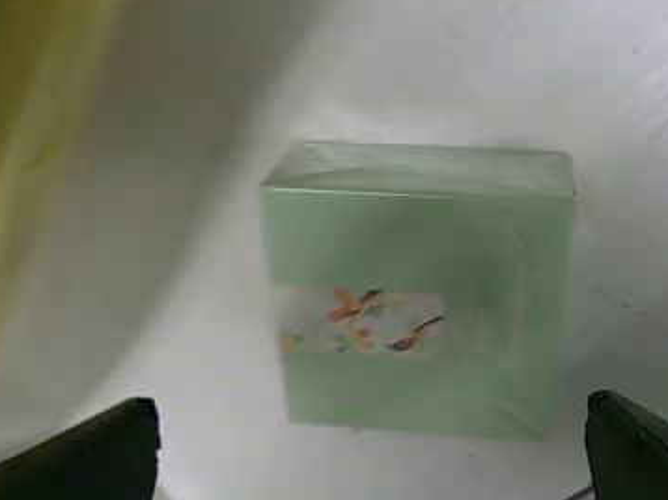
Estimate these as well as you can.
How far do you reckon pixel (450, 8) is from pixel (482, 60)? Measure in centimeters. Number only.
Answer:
1.5
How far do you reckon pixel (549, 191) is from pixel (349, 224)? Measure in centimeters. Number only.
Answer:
4.9
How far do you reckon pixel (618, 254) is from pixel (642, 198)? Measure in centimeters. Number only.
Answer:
1.8
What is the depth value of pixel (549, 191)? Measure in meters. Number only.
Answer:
0.174
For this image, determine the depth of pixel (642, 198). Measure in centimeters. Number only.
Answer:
19.8
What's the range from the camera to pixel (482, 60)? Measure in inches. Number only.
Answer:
7.5
